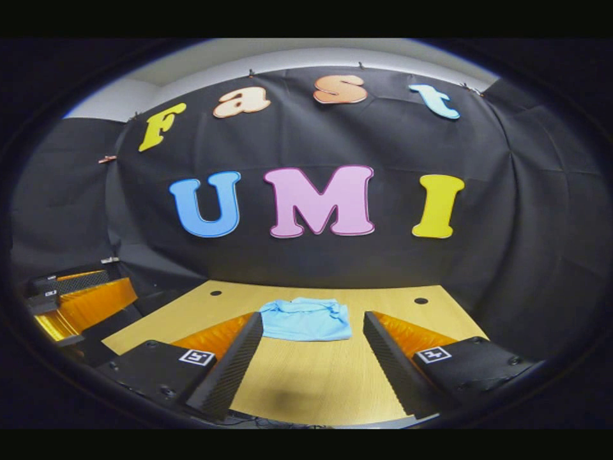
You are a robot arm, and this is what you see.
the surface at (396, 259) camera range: 66.3 centimeters
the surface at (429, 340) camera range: 7.5 centimeters
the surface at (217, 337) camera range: 9.1 centimeters
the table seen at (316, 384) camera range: 27.8 centimeters
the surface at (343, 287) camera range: 74.4 centimeters
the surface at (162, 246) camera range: 70.3 centimeters
